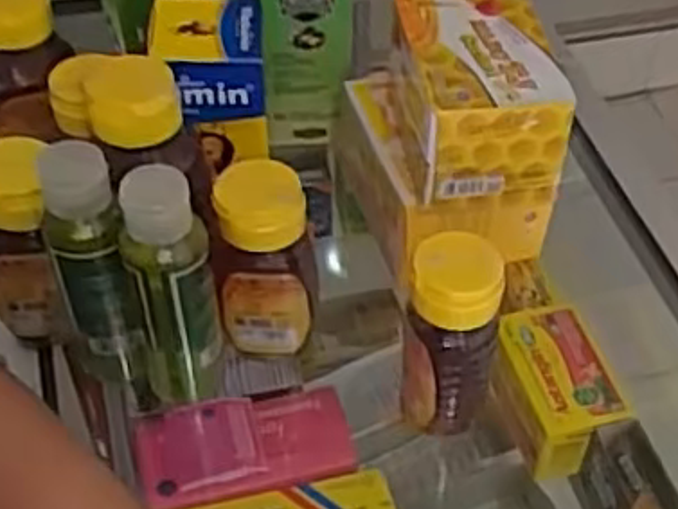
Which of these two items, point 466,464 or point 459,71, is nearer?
point 459,71

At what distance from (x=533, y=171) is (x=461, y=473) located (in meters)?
0.481

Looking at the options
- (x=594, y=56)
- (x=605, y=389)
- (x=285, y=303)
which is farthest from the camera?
(x=594, y=56)

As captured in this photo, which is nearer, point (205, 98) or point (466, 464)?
point (205, 98)

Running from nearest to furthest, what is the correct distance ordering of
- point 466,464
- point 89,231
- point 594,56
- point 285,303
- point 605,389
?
point 89,231 → point 285,303 → point 605,389 → point 466,464 → point 594,56

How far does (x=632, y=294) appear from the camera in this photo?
169.7 cm

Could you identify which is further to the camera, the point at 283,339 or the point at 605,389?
the point at 605,389

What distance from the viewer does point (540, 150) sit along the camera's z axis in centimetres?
47.9

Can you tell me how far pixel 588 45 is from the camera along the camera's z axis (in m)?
2.160

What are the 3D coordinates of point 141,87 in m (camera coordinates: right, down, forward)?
(-0.084, -0.071, 0.454)

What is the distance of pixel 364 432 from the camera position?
0.905 m

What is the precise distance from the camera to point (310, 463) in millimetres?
662

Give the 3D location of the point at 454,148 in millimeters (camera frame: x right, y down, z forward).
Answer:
(53, -49, 470)

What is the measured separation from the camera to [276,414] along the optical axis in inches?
26.46

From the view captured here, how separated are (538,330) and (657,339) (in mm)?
1086

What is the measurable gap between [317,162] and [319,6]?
0.260 m

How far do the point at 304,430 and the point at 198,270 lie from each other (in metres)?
0.246

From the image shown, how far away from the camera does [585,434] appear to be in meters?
0.676

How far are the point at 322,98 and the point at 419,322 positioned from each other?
217mm

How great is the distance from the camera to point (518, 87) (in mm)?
473

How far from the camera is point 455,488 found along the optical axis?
3.007ft

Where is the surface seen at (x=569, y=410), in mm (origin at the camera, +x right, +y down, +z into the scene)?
(158, 107, 682)

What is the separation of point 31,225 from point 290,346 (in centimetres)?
13.2
